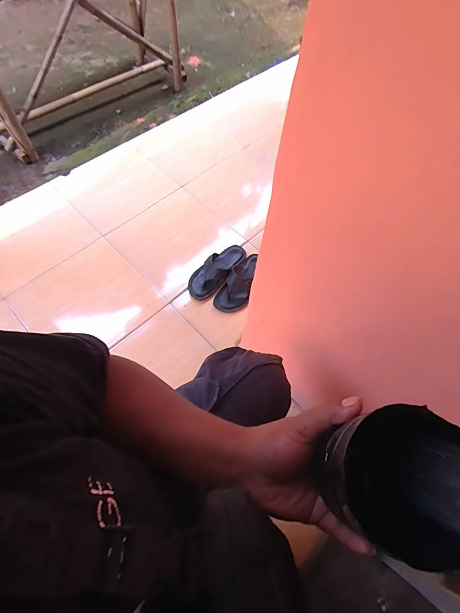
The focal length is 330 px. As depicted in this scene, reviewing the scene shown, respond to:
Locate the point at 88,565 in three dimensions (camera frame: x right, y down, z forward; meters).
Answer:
(-0.074, 0.135, 0.180)

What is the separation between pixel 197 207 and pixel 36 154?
4.629 feet

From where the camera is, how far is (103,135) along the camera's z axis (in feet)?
7.174

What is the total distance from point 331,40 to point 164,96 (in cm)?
241.0

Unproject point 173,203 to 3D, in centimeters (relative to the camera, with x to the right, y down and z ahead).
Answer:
(-23.3, -42.7, 133.9)

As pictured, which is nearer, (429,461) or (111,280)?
(429,461)

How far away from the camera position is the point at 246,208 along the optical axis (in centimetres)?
145.1

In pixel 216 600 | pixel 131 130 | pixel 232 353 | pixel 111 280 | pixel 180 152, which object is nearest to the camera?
pixel 216 600

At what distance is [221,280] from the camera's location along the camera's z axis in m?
1.161

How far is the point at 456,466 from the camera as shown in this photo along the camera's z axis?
0.196 metres

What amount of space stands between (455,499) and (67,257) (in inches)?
50.57

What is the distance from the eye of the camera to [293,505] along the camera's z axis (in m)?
0.296

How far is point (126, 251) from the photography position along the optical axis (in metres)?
1.264

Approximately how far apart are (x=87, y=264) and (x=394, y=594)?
51.54 inches

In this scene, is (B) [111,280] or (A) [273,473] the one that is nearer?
(A) [273,473]

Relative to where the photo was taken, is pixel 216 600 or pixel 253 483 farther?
pixel 253 483

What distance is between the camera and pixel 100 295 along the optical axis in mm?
1168

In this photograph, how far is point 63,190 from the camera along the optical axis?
1.323 metres

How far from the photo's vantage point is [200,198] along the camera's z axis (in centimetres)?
140.0

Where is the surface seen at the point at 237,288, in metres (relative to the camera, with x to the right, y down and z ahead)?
(0.027, -0.068, 1.161)

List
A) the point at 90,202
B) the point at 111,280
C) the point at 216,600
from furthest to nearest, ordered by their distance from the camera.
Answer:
the point at 90,202 > the point at 111,280 > the point at 216,600

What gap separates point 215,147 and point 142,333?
966 mm

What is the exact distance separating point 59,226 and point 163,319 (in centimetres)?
56.5
